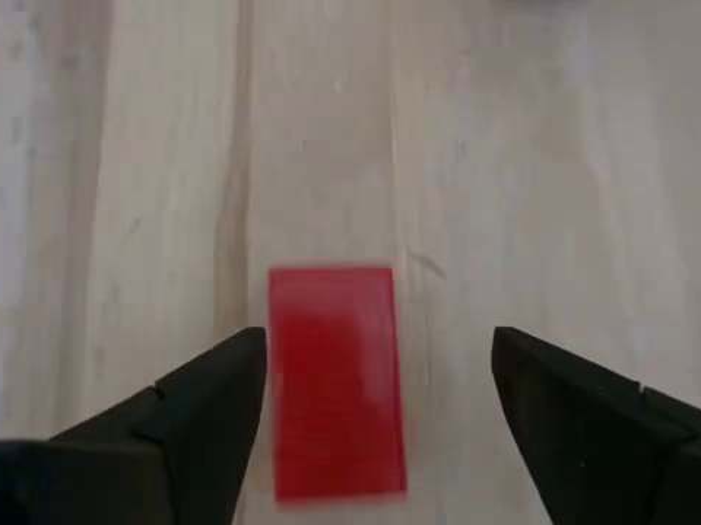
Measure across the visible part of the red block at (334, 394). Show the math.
Actual size ≈ 5.8 cm
Endpoints: (327, 267), (341, 497)
Size in pixels = √((341 - 327)² + (497 - 267)²) = 230 px
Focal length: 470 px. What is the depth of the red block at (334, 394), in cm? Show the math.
Distance from the camera = focal length × actual size / size in pixels = 470 × 5.8 / 230 = 11.9 cm
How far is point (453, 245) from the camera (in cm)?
14.6
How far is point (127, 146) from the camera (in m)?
0.145
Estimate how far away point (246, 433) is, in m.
0.091
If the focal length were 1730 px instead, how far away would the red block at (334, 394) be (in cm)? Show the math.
Distance from the camera = focal length × actual size / size in pixels = 1730 × 5.8 / 230 = 43.6 cm
